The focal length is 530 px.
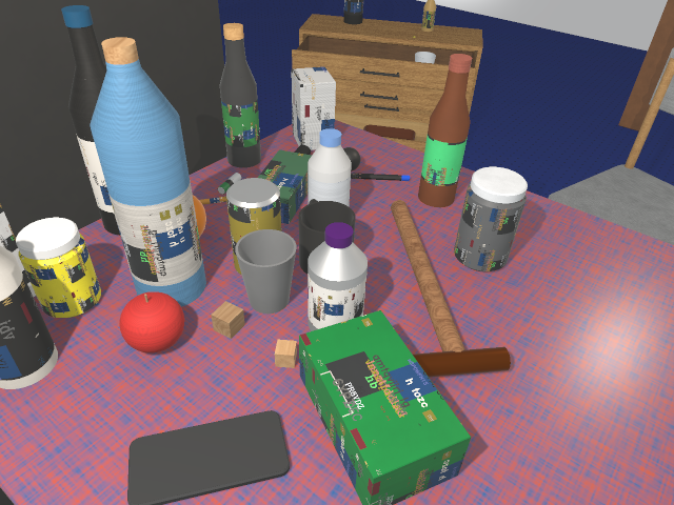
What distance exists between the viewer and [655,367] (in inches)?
24.28

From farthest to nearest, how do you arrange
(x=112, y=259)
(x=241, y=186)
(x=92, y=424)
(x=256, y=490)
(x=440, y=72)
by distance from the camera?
(x=440, y=72) > (x=112, y=259) > (x=241, y=186) > (x=92, y=424) > (x=256, y=490)

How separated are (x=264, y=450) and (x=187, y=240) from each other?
256mm

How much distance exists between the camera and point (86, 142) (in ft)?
2.248

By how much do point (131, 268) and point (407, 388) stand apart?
360 millimetres

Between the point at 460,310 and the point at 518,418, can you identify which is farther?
the point at 460,310

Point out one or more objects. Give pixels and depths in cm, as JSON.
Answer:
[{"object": "block", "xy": [285, 354], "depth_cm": 58.7}, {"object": "box", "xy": [312, 104], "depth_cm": 93.9}, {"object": "cube", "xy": [228, 320], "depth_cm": 61.6}, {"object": "bottle", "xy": [447, 138], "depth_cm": 78.4}]

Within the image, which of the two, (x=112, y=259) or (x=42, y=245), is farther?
(x=112, y=259)

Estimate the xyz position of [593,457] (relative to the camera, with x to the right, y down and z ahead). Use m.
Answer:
(0.253, 0.202, 0.526)

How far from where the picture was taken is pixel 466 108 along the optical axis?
30.42 inches

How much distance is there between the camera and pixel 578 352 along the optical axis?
2.068 feet

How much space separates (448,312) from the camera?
0.641 metres

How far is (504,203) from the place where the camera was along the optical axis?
2.184ft

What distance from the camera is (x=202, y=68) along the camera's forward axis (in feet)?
3.951

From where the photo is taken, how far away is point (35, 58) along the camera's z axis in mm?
913

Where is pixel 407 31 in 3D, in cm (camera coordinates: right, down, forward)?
(31.4, -99.4, 238.9)

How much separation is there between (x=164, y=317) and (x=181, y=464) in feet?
0.515

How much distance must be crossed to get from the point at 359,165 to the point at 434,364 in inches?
18.65
